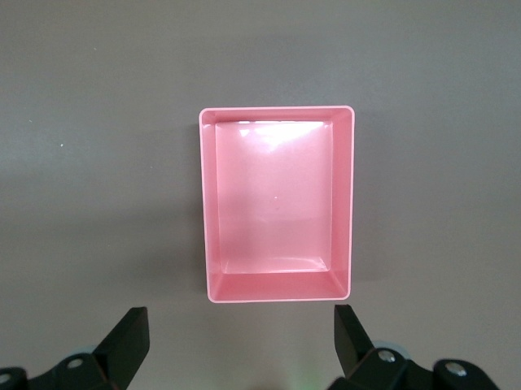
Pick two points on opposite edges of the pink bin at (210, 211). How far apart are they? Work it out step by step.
Physical size ≈ 32.1 cm
Opposite edges: (276, 107), (280, 301)
Apparent size = √((280 - 276)² + (301 - 107)²) = 194 px
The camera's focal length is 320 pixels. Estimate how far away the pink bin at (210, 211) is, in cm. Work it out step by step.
Distance from the camera = focal length · physical size / apparent size = 320 · 32.1 / 194 = 52.9 cm
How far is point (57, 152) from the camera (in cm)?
58.6
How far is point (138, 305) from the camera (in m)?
0.64
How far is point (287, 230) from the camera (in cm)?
61.4
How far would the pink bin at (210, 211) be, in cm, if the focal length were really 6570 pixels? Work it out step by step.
Distance from the camera = focal length · physical size / apparent size = 6570 · 32.1 / 194 = 1087.1 cm
